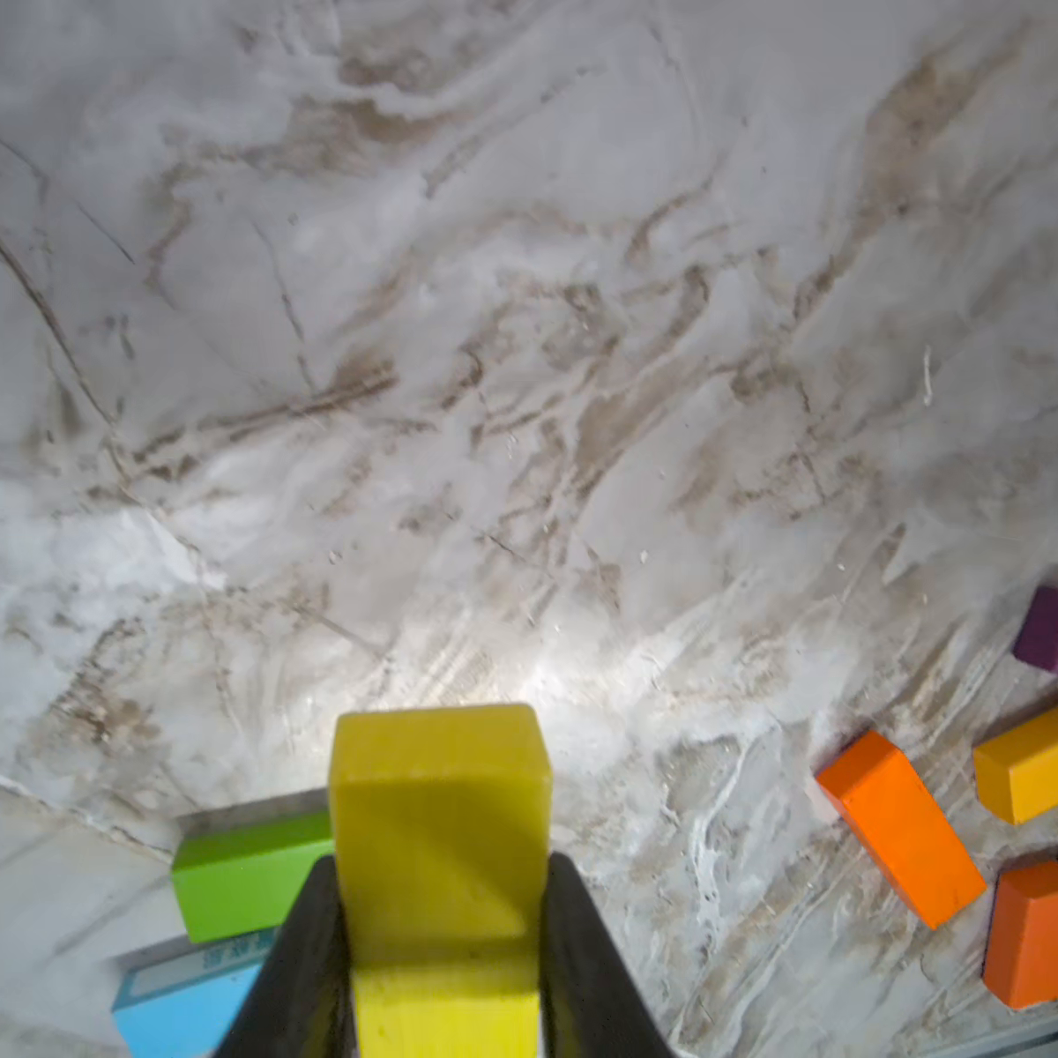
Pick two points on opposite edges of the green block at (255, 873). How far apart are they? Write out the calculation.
Actual size ≈ 3.2 cm
Opposite edges: (246, 827), (266, 927)
Size in the image = sqrt((266 - 246)^2 + (927 - 827)^2) = 102 px
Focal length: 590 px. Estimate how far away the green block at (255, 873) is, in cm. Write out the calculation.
Depth = focal length * actual size / size in the image = 590 * 3.2 / 102 = 18.5 cm
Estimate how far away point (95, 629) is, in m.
0.181
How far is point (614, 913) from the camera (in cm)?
23.9
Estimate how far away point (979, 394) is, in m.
0.204
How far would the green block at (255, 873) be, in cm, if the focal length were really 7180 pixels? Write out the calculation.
Depth = focal length * actual size / size in the image = 7180 * 3.2 / 102 = 225.3 cm
